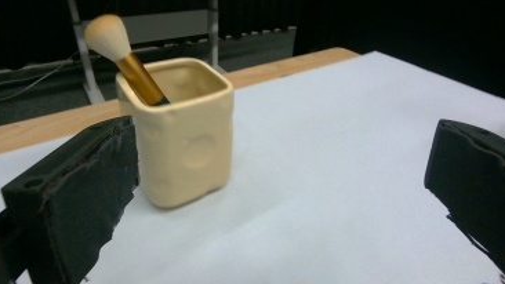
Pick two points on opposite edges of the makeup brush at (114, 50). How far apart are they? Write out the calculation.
Physical size ≈ 7.1 cm
Opposite edges: (96, 17), (141, 98)
Apparent size = √((141 − 96)² + (98 − 17)²) = 93 px
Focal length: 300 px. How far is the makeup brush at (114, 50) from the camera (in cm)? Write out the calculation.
Distance = focal length × physical size ÷ apparent size = 300 × 7.1 ÷ 93 = 22.9 cm
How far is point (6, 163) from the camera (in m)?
0.311
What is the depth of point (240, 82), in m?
0.552
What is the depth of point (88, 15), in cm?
173.5
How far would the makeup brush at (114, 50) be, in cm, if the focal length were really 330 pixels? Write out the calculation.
Distance = focal length × physical size ÷ apparent size = 330 × 7.1 ÷ 93 = 25.2 cm
